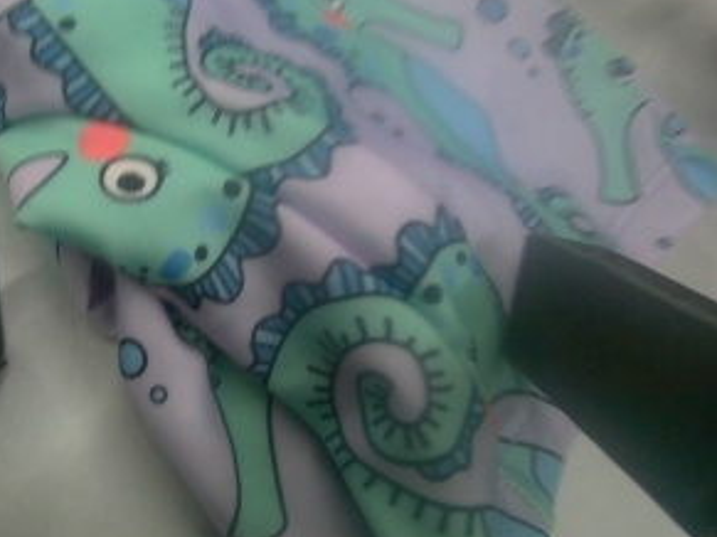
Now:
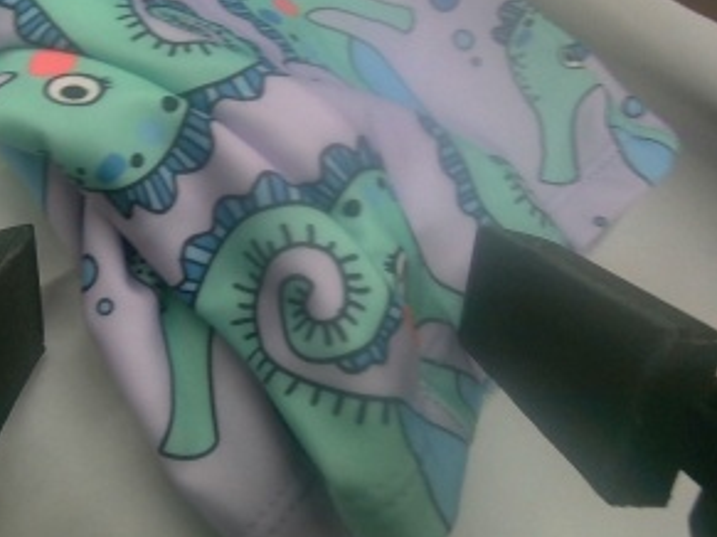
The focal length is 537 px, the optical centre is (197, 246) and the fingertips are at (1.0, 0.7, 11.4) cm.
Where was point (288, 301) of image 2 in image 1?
[367, 393]
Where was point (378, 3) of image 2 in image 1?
[427, 18]
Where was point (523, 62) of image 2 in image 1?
[574, 77]
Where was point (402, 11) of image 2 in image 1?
[452, 25]
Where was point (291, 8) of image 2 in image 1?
[344, 23]
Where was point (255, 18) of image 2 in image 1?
[310, 38]
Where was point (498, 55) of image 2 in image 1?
[551, 69]
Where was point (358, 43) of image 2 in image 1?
[414, 59]
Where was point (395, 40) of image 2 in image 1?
[449, 55]
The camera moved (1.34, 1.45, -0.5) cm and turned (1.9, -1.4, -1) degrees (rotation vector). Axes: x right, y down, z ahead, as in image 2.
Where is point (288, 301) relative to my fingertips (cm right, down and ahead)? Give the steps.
In image 1: (367, 393)
Lens distortion: small
Corrected for the turn = (367, 393) rotated by (-1.9, 1.4, 1) degrees = (381, 417)
Shift in y = 417 - 301 = 116 px
Pixels from centre = 417 - 246 = 171 px
Depth = (focal length * move down - pixels from centre * move ahead) / shift = (537 * 1.45 - 171 * (-0.5)) / 116 = (778.65 - (-85.5)) / 116 = 864.15 / 116 = 7.4 cm
Right of the camera = (x - centre x) * depth / focal length = (288 - 197) * 7.4 / 537 = 1.3 cm
Down from the camera = (y - centre y) * depth / focal length = (301 - 246) * 7.4 / 537 = 0.8 cm
Offset = (right, down, depth) - fingertips = (1.3, 0.8, 7.4) - (1.0, 0.7, 11.4) = (0.3, 0.1, -4.0) cm
Between the fingers? maybe
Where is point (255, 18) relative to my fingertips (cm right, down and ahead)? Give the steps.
In image 1: (310, 38)
Lens distortion: small
Corrected for the turn = (310, 38) rotated by (-1.9, 1.4, 1) degrees = (326, 59)
Shift in x = 326 - 255 = 71 px
Pixels from centre = 326 - 197 = 129 px
Depth = (focal length * move right - pixels from centre * move ahead) / shift = (537 * 1.34 - 129 * (-0.5)) / 71 = (719.58 - (-64.5)) / 71 = 784.08 / 71 = 11.0 cm
Right of the camera = (x - centre x) * depth / focal length = (255 - 197) * 11.0 / 537 = 1.2 cm
Down from the camera = (y - centre y) * depth / focal length = (18 - 246) * 11.0 / 537 = -4.7 cm
Offset = (right, down, depth) - fingertips = (1.2, -4.7, 11.0) - (1.0, 0.7, 11.4) = (0.2, -5.4, -0.4) cm
Between the fingers? no
